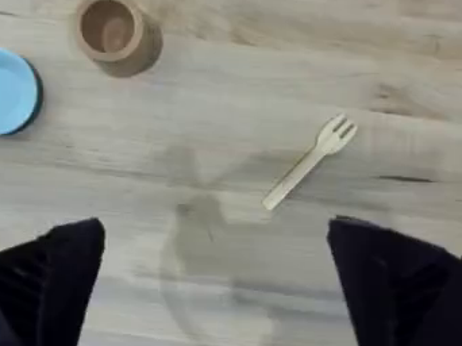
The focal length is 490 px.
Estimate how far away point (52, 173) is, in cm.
45.9
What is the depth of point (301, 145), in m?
0.46
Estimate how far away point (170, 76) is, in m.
0.46
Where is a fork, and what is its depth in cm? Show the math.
Location: (337, 134)
Opposite edges: (264, 206), (348, 122)
Apparent span = √((348 - 264)² + (206 - 122)²) = 119 px
Actual span ≈ 10.9 cm
Depth = focal length · actual span / apparent span = 490 · 10.9 / 119 = 44.9 cm
